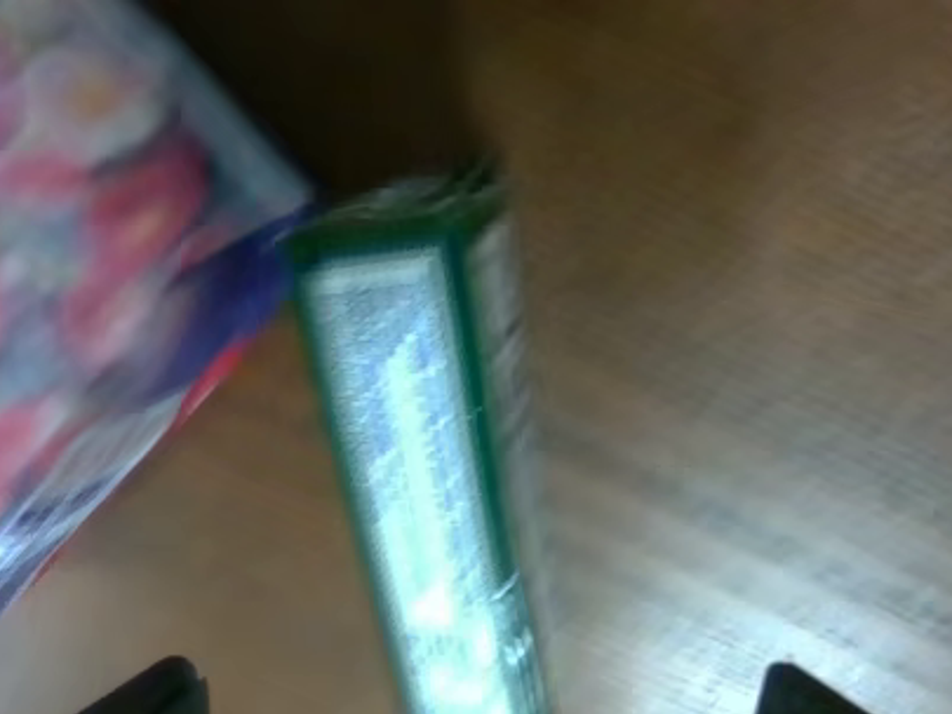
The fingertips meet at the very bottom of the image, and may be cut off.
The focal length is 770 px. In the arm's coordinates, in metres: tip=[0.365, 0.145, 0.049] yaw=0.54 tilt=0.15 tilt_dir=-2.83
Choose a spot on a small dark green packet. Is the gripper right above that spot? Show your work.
Small dark green packet: at (400, 259)
Spot straight below the gripper: (497, 593)
Error right in the picture ≈ -0.013 m
Error up in the picture ≈ 0.051 m
Picture right, in the arm's axes = (cos(yaw), sin(yaw)) = (cos(0.54), sin(0.54)) = (0.858, 0.514)
Picture up, in the arm's axes = (-sin(yaw), cos(yaw)) = (-0.514, 0.858)
Move = error right * picture right + error up * picture up = -0.013 * (0.858, 0.514) + 0.051 * (-0.514, 0.858) = (-0.037, 0.037) m
Target = tip + move = (0.365, 0.145) + (-0.037, 0.037) = (0.328, 0.182) m
Length of the move = sqrt((-0.037)^2 + 0.037^2) = 0.052 m
Lined up (within 0.02 m)? 0.052 >= 0.02, so no
